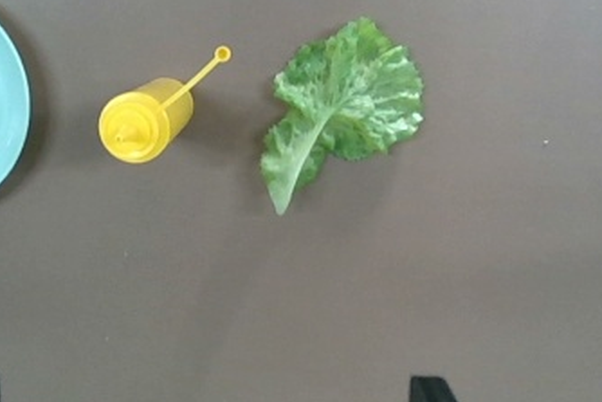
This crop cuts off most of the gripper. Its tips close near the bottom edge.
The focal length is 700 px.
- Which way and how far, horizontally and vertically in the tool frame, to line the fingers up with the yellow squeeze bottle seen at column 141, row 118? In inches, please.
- Move 2.4 in left and 1.5 in up.
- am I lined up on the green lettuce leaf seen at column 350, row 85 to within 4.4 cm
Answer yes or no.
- no
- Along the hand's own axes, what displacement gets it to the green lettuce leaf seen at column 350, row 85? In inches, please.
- Shift 3.7 in right, 2.1 in up and 16.8 in forward.
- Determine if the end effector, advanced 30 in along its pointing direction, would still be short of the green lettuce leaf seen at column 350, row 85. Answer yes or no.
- no
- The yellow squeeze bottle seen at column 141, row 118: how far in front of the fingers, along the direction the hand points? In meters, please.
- Approx. 0.294 m.
